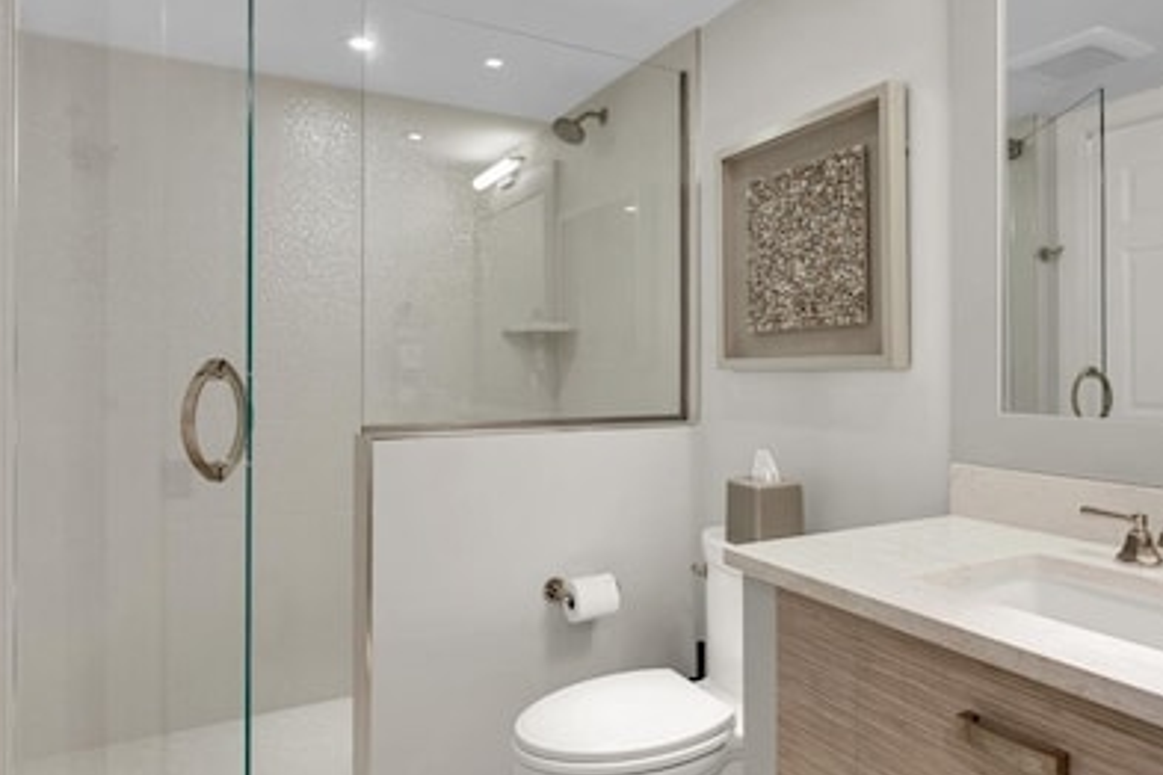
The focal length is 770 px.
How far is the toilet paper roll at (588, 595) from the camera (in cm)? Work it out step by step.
Edge pixels: (564, 601), (620, 601)
Real size ≈ 15.4 cm
Apparent size = 620 − 564 = 56 px
Depth = focal length × real size ÷ apparent size = 770 × 15.4 ÷ 56 = 211.8 cm
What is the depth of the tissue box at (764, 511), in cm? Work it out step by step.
Edge pixels: (725, 511), (804, 511)
Real size ≈ 19.3 cm
Apparent size = 804 − 725 = 79 px
Depth = focal length × real size ÷ apparent size = 770 × 19.3 ÷ 79 = 188.1 cm
